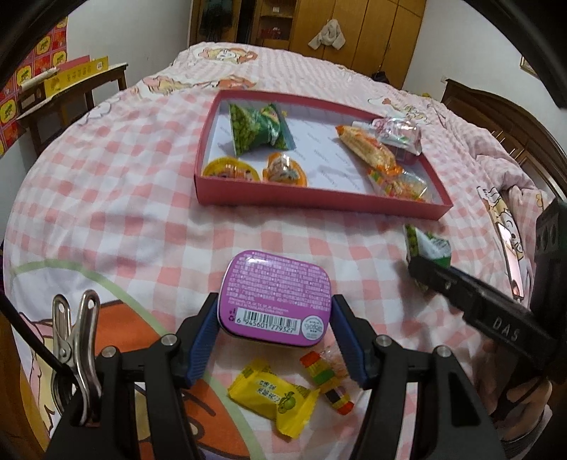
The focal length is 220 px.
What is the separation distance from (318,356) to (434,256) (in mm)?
117

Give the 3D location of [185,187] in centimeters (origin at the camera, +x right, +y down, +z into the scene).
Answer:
(-7.8, -4.8, 17.4)

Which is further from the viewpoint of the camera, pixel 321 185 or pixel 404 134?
pixel 404 134

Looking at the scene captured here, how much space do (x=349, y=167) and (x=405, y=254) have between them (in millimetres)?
114

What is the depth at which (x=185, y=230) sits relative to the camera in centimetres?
15.4

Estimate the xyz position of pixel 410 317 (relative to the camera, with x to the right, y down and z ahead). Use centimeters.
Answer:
(11.2, 6.3, 14.5)

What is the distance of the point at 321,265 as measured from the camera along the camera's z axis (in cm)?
15.7

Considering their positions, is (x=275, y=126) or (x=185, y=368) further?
(x=275, y=126)

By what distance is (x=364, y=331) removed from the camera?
3.24 inches

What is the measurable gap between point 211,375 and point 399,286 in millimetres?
156

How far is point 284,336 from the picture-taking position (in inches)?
3.87

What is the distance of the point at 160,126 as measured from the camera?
203mm

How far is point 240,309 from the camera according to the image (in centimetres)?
10.0

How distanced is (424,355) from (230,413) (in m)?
0.101

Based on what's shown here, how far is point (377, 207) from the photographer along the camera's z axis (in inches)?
7.29

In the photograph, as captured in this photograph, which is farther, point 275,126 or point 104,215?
point 275,126

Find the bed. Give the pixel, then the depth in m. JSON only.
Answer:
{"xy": [106, 195], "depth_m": 0.158}

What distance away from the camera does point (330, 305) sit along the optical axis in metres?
0.110
